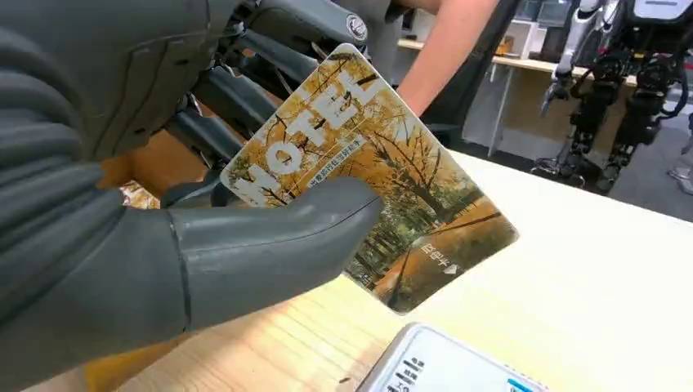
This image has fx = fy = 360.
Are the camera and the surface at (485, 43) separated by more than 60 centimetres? yes
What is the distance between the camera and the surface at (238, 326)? 22.3 centimetres
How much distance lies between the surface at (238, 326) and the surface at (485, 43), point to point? 97.8 centimetres
